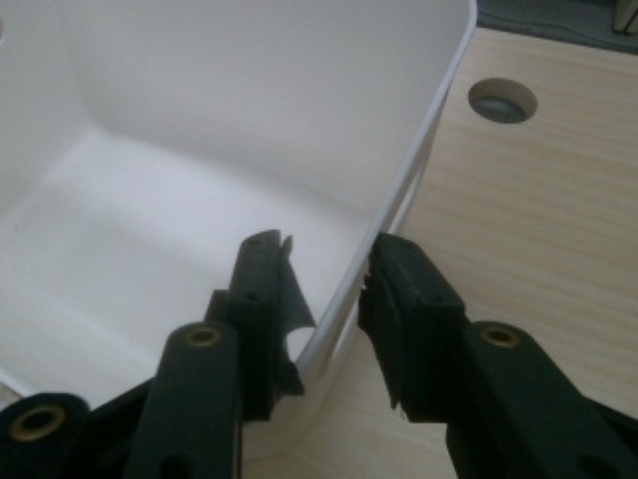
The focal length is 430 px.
1. please estimate depth for the spot at x=349, y=250
In mm, please.
259
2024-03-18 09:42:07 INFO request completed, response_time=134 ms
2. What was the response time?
The response time was 134 ms.
3. Tell me how far it is between the bin at x=164, y=98 and the spot at x=569, y=214. In mm, please.
265
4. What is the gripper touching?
The rim of a white bin
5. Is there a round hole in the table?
Yes, there is a round hole in the wooden surface.
6. Would you say the spot at x=268, y=20 or the spot at x=569, y=214 is farther from the camera?
spot at x=569, y=214
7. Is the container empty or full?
The part of the container in view looks empty.
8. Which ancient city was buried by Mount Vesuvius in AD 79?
Pompeii was buried when Mount Vesuvius erupted in AD 79.
9. Determine the distance from the spot at x=268, y=20 to the spot at x=407, y=388. In mm, please.
200
